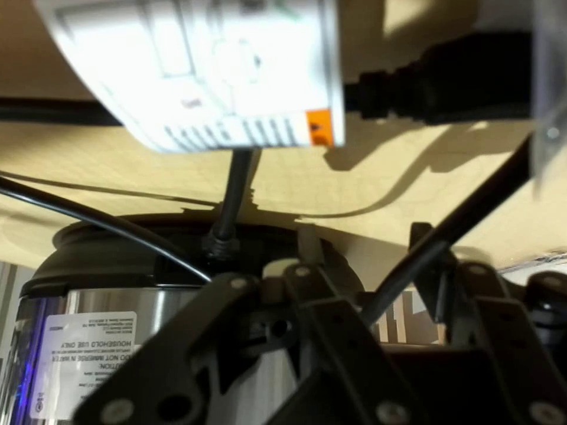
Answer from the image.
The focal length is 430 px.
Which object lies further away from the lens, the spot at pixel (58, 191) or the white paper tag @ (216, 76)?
The spot at pixel (58, 191), I'd say.
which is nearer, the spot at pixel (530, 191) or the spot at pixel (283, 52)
The closer one is the spot at pixel (283, 52).
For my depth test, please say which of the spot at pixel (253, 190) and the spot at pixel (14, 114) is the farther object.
The spot at pixel (253, 190) is the farther one.
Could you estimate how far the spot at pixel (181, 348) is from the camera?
I'd estimate 9.4 cm.
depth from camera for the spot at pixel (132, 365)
Approximately 9.0 cm.
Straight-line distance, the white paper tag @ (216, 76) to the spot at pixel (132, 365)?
It's about 6.0 cm.
